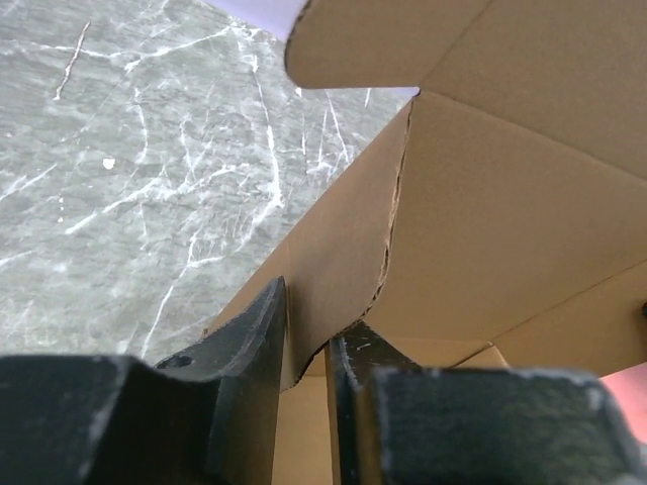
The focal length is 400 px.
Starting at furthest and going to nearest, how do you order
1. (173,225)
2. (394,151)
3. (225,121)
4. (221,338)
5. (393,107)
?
(393,107)
(225,121)
(173,225)
(394,151)
(221,338)

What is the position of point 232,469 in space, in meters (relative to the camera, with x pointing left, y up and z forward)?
(0.016, -0.039, 0.068)

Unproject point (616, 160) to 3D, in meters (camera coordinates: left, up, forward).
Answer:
(-0.120, 0.035, 0.159)

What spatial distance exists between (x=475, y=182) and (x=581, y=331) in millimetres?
208

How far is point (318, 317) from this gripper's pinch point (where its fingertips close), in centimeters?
3.1

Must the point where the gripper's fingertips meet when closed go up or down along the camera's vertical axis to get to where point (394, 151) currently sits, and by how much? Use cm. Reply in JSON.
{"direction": "up", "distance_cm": 4.5}

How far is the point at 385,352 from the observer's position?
8.3cm

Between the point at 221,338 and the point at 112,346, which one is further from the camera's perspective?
the point at 112,346

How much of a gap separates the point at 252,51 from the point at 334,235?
0.415 metres

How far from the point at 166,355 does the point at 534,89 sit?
10.00 inches

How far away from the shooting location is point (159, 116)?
0.353m

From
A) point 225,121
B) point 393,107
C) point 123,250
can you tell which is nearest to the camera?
point 123,250

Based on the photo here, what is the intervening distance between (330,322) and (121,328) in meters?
0.205

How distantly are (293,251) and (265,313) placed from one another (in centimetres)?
5.4

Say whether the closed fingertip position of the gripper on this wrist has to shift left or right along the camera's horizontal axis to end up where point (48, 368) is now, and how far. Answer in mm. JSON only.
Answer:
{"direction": "left", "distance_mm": 18}

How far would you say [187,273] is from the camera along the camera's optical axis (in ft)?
0.982

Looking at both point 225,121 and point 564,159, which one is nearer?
point 564,159

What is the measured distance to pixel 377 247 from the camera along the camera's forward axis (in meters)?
0.105

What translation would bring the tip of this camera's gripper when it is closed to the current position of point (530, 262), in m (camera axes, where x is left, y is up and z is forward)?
(-0.128, 0.008, 0.082)

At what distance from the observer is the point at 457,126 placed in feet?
0.428

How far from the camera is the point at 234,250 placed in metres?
0.330

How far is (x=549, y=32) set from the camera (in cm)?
10.1

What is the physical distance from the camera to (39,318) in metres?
0.237

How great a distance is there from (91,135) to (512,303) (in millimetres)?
345

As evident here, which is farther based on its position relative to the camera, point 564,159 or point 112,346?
point 112,346

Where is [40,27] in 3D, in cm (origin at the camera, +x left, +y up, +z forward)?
(23.8, 18.4, 33.1)

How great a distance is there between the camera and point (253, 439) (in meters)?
0.073
